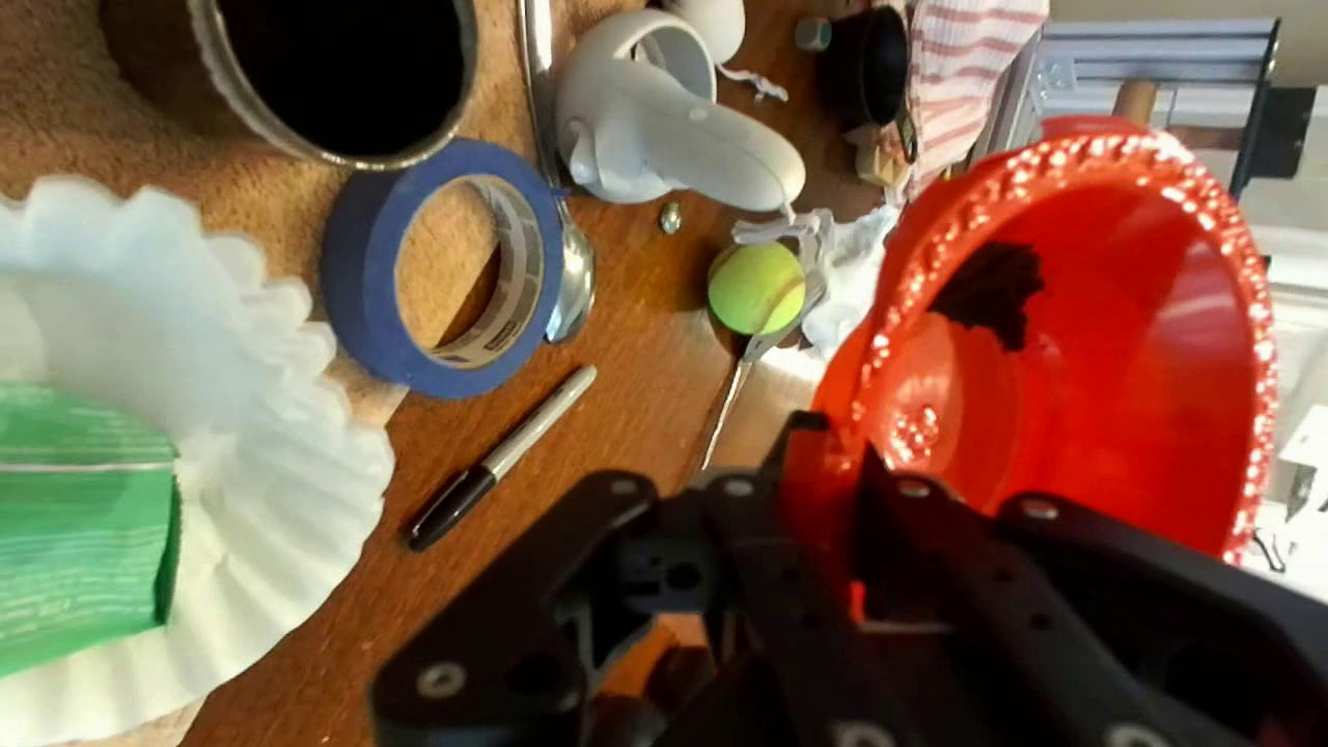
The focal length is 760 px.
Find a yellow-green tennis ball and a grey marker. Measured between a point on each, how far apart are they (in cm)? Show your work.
Yellow-green tennis ball: at (756, 287), depth ~ 48.2 cm
Grey marker: at (507, 455), depth ~ 38.1 cm
Difference across the image ~ 16.6 cm
Depth difference = 48.2 - 38.1 = 10.1 cm
Straight-line distance = sqrt(difference across the image**2 + depth difference**2) = sqrt(16.6**2 + 10.1**2) = 19.4 cm
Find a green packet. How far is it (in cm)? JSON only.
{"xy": [82, 519], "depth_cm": 21.0}
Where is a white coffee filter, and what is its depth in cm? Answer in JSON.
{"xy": [281, 455], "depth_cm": 26.3}
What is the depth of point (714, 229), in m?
0.50
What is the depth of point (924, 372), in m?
0.19
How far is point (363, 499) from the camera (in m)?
0.26
